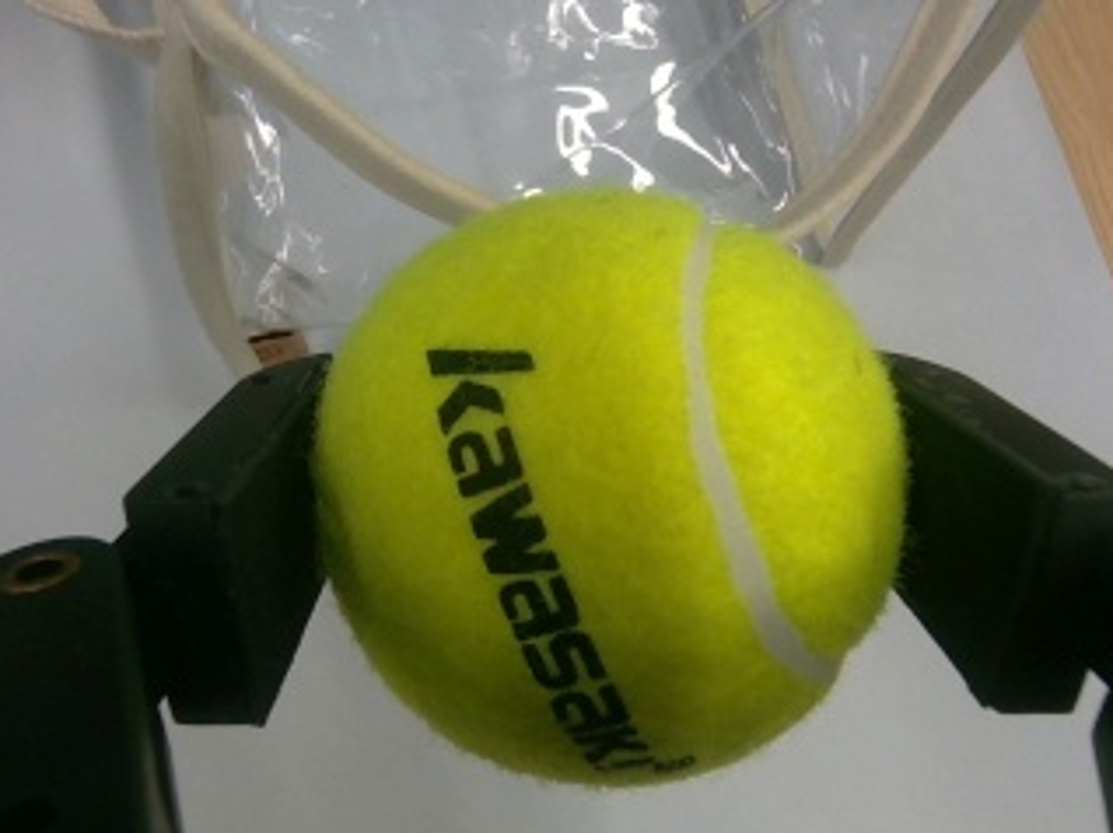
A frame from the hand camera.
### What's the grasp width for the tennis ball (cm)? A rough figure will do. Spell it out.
Six centimetres

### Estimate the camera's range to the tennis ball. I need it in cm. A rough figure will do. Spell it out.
Seven centimetres

